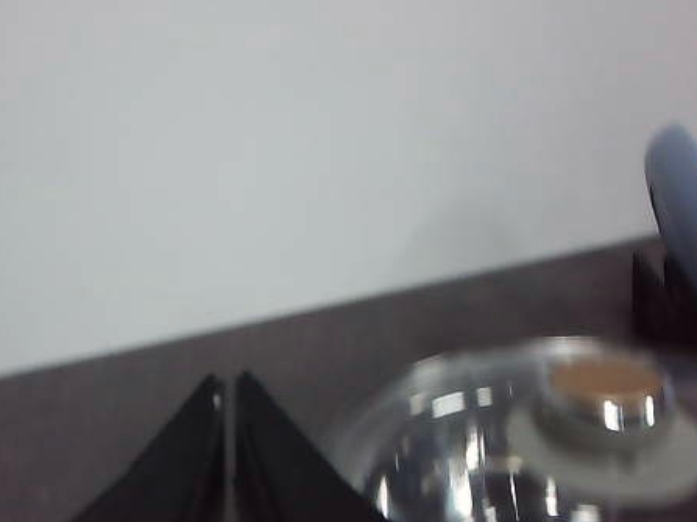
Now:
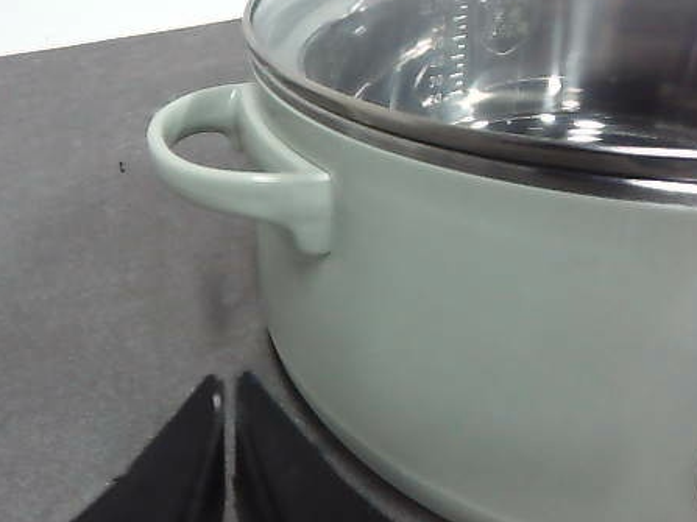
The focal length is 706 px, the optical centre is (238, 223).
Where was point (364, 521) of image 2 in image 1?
on the gripper
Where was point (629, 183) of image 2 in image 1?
out of view
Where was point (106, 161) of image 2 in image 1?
hidden
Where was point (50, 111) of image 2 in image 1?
[116, 435]
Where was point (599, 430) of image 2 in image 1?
out of view
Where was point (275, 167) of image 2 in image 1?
out of view
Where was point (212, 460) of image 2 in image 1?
on the gripper
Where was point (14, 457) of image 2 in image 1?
out of view
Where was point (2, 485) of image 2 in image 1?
out of view
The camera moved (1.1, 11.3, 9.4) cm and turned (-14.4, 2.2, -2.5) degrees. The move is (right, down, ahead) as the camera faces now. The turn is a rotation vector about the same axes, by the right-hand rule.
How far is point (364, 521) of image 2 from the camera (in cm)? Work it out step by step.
In image 1: it moves with the camera, so can't triangulate
Depth ~ 8.0 cm
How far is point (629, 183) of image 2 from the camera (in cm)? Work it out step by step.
In image 1: out of view, so can't triangulate
Depth ~ 13.1 cm
